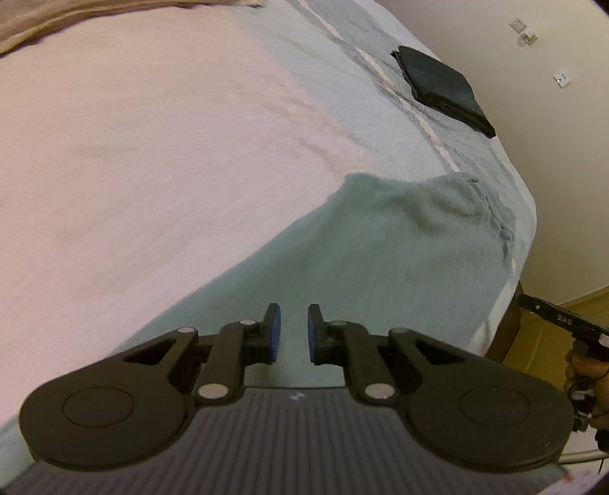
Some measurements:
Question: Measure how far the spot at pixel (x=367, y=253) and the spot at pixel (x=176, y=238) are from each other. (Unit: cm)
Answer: 19 cm

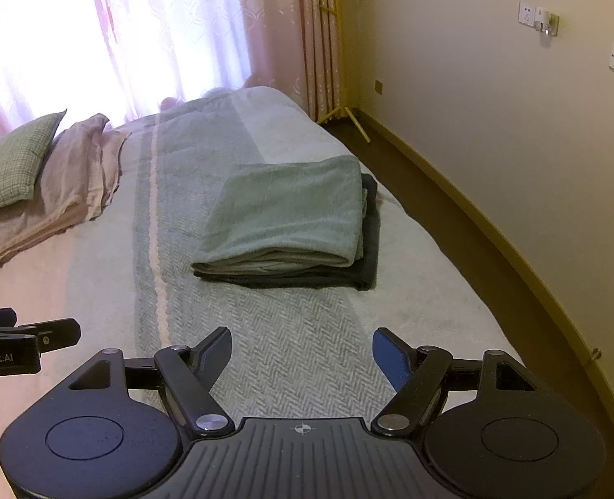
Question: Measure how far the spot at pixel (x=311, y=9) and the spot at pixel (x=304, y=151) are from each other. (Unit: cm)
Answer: 127 cm

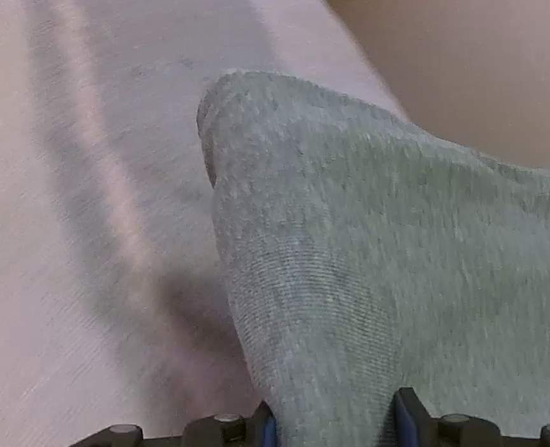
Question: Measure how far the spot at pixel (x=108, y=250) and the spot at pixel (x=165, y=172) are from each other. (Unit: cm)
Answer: 10 cm

